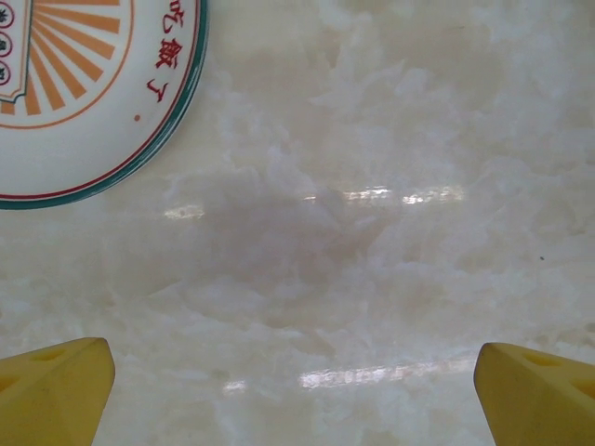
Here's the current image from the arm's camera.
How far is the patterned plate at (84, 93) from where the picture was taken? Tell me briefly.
Maybe 19.5cm.
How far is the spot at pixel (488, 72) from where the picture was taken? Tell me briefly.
Maybe 21.2cm.
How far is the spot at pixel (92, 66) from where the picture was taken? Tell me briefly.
Maybe 19.2cm.
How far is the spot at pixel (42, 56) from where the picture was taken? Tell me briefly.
Maybe 19.0cm.
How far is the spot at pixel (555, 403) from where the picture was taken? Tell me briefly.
Maybe 6.8cm.
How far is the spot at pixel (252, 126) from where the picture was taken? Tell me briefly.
Maybe 21.2cm.
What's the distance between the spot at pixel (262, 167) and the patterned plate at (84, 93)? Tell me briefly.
Around 10.4cm.
